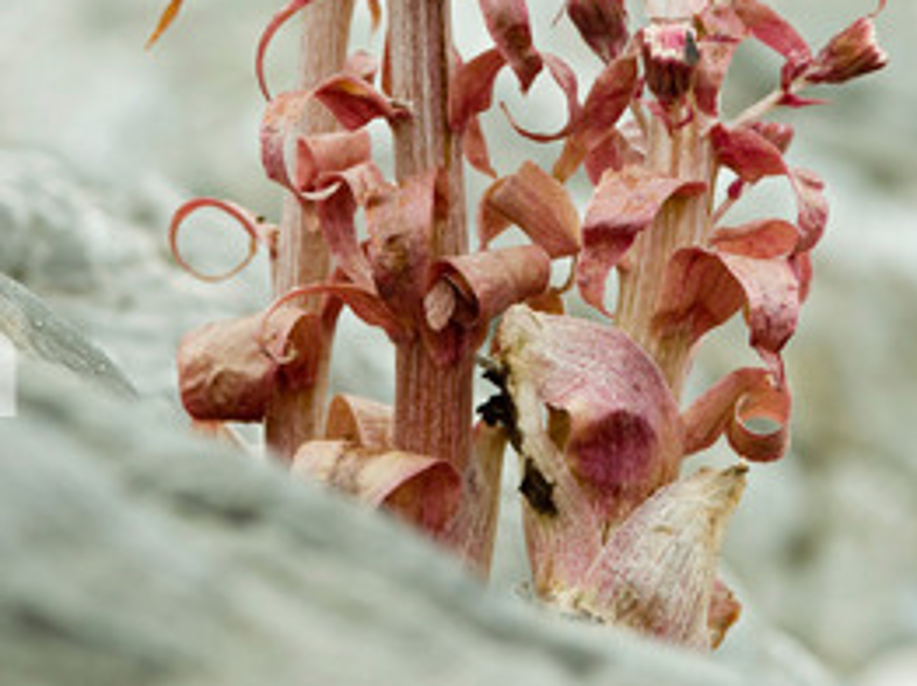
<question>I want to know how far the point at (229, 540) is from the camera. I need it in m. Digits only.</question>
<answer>0.30</answer>
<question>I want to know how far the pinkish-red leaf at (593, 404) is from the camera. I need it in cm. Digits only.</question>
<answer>38</answer>
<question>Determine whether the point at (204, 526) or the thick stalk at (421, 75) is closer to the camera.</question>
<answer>point at (204, 526)</answer>
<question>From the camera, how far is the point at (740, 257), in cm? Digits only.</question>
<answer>40</answer>
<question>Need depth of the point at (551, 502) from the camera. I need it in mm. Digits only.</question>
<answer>384</answer>
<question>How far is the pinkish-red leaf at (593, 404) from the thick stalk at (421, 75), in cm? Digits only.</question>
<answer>5</answer>
